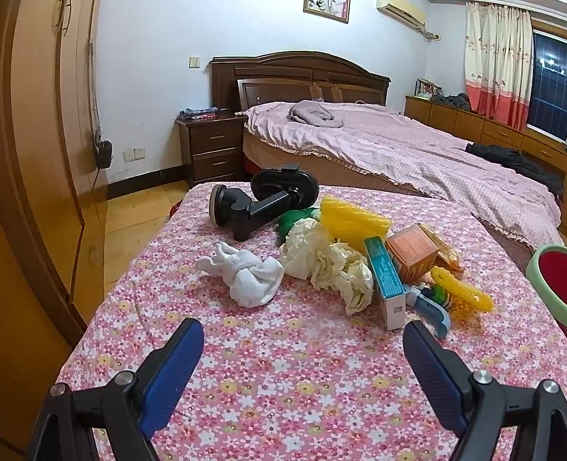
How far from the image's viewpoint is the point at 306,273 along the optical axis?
0.917ft

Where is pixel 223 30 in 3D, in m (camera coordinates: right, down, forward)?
(-0.509, -1.593, 1.677)

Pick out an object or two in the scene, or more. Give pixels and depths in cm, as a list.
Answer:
- teal box [387,282]: 22.2 cm
- orange box [411,251]: 26.4 cm
- white sock [247,273]: 25.5 cm
- counter [308,418]: 16.1 cm
- black holder [260,207]: 36.2 cm

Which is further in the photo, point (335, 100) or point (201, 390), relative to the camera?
point (335, 100)

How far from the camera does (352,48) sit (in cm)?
232.8

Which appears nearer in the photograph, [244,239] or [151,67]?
[244,239]

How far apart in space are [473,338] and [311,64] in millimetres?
2580

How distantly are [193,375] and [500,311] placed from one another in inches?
13.44

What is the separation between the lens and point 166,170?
6.572 ft

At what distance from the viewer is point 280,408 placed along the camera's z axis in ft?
0.557

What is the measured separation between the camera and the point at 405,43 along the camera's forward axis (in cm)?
261.2

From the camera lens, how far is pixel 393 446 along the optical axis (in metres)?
0.133

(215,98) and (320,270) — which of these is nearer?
(320,270)

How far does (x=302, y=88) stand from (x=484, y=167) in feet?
5.593

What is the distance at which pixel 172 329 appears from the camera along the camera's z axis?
0.231 metres

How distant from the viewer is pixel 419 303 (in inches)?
9.65

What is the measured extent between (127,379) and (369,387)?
0.183 meters

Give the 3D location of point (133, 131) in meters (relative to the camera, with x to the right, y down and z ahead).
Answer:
(-1.141, -0.758, 1.712)
